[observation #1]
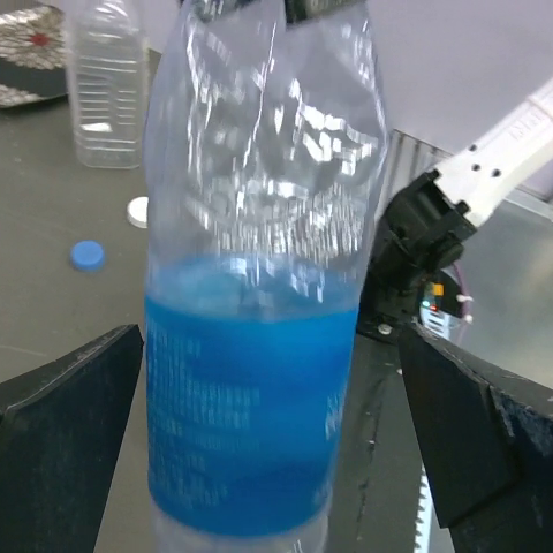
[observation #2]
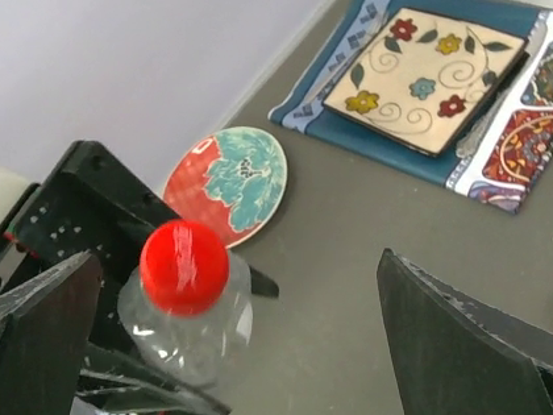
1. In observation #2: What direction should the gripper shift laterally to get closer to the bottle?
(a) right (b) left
b
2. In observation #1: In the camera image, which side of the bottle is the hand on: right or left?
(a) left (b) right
b
